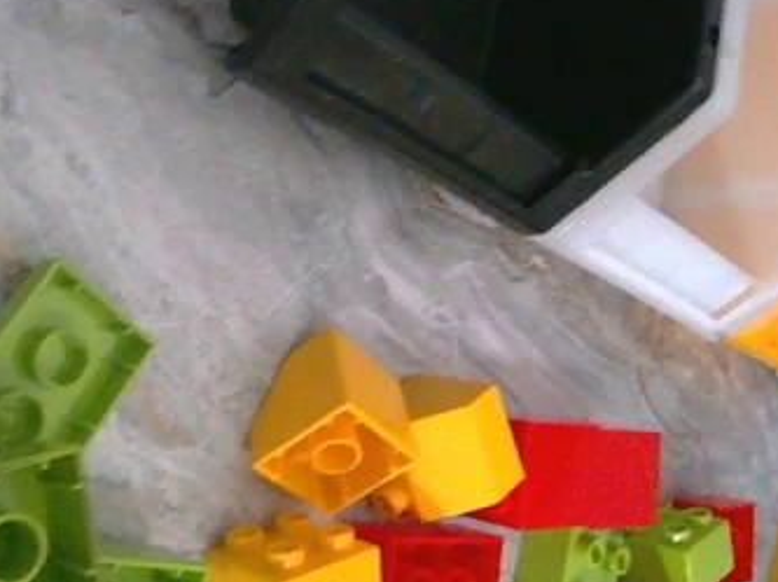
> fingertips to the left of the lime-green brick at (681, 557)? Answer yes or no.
yes
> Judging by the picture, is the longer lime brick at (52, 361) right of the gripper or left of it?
left
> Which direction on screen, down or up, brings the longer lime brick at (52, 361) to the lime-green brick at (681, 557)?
down
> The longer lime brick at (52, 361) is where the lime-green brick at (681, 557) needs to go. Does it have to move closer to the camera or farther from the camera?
closer
